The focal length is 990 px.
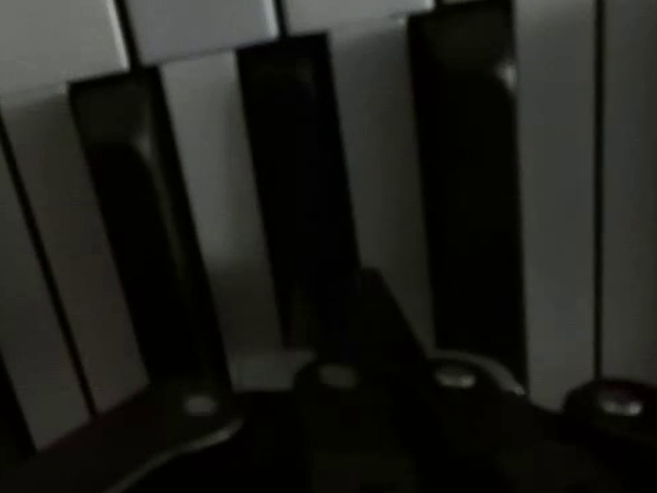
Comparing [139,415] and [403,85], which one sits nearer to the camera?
[139,415]

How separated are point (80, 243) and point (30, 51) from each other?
35 millimetres

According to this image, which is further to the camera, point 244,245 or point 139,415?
point 244,245

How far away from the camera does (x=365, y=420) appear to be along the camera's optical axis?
0.119m

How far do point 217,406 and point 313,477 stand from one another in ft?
0.074

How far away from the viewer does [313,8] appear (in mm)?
150

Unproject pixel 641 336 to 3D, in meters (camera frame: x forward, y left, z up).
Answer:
(0.189, -0.054, -0.016)

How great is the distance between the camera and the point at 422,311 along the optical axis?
0.180 metres

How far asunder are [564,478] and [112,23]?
3.53 inches

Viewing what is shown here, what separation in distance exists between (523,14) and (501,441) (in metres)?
0.071

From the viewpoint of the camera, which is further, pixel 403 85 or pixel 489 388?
pixel 403 85

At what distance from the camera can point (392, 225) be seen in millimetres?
170

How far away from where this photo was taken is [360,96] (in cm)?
15.8

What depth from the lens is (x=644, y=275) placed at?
18.2 centimetres

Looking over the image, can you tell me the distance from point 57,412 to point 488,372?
0.286ft

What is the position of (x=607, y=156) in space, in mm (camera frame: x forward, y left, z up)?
(169, -44, 15)

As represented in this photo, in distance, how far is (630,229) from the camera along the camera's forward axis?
0.177 meters

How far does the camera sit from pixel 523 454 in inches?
4.25

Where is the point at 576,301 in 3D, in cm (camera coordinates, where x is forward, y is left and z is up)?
(18.3, -4.2, -0.9)

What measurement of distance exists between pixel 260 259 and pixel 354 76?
35 millimetres

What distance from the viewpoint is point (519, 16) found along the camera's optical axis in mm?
155
